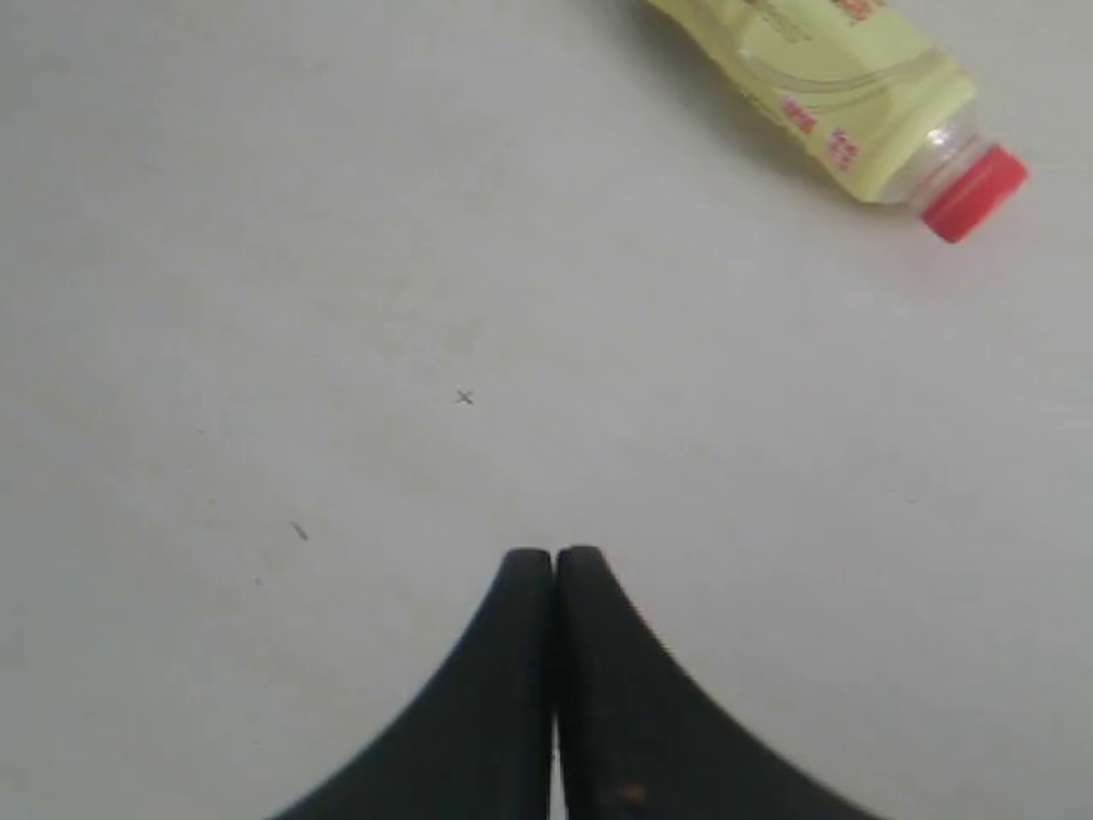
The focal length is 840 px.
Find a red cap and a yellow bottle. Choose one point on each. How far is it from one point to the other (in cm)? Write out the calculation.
Red cap: pixel (996, 175), depth ≈ 33.7 cm
Yellow bottle: pixel (841, 72), depth ≈ 34.3 cm
Gap across the image ≈ 7.3 cm
Depth gap = 34.3 − 33.7 = 0.6 cm
Distance = √(gap across the image² + depth gap²) = √(7.3² + 0.6²) = 7.3 cm
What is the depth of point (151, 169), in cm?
45.4
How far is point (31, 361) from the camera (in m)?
0.450
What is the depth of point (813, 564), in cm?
37.6
